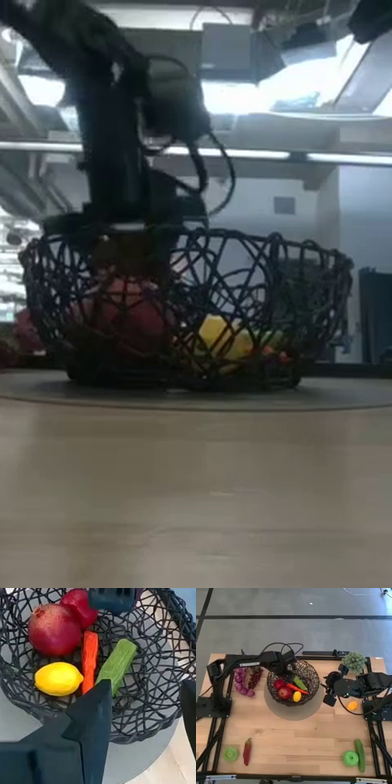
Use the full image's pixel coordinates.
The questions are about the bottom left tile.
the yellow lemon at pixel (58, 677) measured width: 2.8 in.
